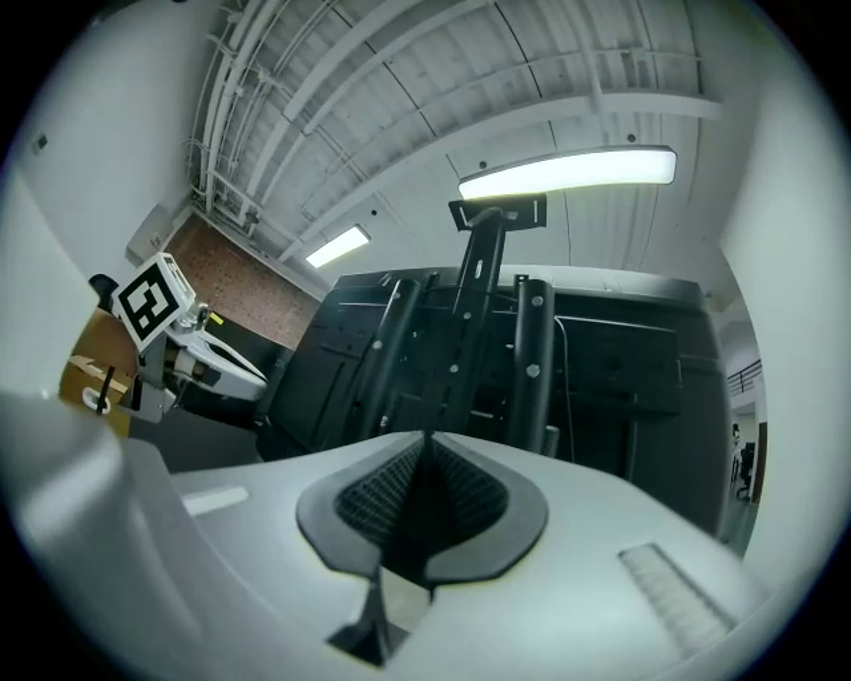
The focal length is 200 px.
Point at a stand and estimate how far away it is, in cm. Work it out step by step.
Pixel: (531, 358)
Edge pixels: (513, 364), (552, 367)
Size in pixels = √((552 − 513)² + (367 − 364)²) = 39 px
Physical size ≈ 4.3 cm
Depth = focal length × physical size ÷ size in pixels = 200 × 4.3 ÷ 39 = 22.1 cm
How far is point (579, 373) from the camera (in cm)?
21.7
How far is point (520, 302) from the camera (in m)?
0.249
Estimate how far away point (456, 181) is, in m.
1.304
